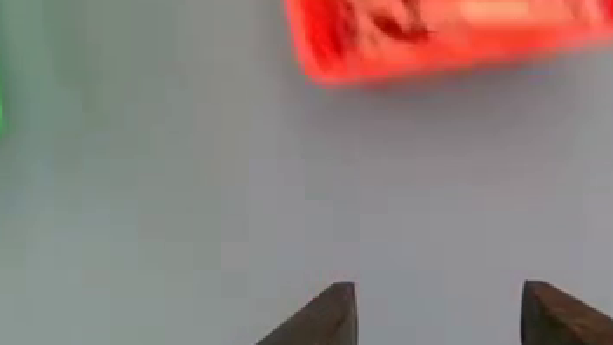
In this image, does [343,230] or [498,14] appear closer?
[498,14]

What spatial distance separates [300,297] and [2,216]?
12.5 centimetres

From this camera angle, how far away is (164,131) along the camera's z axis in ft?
0.80

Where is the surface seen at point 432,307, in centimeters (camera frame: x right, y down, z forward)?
(5.2, 5.5, 22.2)

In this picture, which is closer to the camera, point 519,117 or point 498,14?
point 498,14

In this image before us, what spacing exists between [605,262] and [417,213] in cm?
8.1

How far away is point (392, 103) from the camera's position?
0.24 meters

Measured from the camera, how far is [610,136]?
22.3 centimetres

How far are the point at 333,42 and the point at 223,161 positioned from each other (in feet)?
0.23

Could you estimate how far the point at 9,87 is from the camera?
254 millimetres

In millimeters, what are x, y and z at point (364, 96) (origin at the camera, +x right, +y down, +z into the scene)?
(25, -31, 237)

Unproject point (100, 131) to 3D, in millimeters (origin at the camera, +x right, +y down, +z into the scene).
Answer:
(-83, -16, 248)

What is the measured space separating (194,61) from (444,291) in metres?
0.14

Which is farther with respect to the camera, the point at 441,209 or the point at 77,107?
the point at 77,107

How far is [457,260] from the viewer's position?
0.22 metres

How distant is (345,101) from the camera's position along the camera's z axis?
0.24m

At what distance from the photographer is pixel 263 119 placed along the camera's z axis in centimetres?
24.1

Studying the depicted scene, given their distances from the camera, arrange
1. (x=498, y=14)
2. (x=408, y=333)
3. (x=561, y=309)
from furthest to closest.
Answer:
(x=408, y=333) > (x=498, y=14) > (x=561, y=309)

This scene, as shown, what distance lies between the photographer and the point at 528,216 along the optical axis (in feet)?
0.73

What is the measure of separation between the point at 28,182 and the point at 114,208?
0.04 metres

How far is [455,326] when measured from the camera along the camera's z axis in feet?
0.72

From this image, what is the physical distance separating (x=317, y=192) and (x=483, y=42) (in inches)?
3.54

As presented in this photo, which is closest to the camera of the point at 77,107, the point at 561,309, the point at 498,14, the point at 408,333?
the point at 561,309
